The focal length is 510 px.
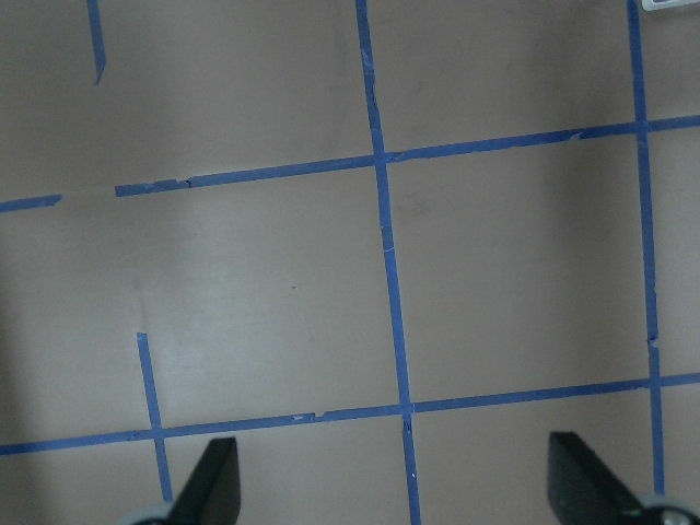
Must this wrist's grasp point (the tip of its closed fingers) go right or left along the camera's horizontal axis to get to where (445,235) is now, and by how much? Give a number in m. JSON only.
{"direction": "right", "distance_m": 0.076}

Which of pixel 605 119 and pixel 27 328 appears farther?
pixel 27 328

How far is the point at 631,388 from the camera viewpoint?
487 mm

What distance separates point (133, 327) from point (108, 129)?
0.622 feet

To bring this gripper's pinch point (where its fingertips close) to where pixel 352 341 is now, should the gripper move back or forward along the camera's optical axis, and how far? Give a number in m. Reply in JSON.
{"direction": "forward", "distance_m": 0.330}

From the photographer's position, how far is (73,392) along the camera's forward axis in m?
0.504

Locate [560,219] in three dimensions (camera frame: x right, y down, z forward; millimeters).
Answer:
(193, -40, 472)

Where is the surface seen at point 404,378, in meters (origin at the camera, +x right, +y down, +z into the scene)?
(0.050, 0.113, 0.493)

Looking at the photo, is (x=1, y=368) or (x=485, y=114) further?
(x=1, y=368)

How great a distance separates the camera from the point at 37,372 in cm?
50.3

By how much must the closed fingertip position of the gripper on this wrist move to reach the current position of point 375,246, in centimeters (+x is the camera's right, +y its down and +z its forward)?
(1.0, -7.3, 32.0)

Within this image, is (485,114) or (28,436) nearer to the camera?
(485,114)

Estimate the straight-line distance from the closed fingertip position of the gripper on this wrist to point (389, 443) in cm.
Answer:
36.2

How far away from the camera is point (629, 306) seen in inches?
18.85

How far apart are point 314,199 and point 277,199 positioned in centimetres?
3.5

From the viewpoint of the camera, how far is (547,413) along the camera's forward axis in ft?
1.615

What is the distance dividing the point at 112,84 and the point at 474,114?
0.335 m

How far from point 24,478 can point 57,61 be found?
415 millimetres

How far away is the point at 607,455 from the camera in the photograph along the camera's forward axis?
495mm

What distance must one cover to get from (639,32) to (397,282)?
12.26 inches

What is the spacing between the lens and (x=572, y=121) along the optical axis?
46.2 cm

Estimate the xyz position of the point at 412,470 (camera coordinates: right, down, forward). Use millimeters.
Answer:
(60, 206, 503)

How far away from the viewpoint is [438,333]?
48.7 centimetres

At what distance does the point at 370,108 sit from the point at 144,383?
34.3 centimetres

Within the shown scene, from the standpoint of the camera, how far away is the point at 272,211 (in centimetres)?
47.9
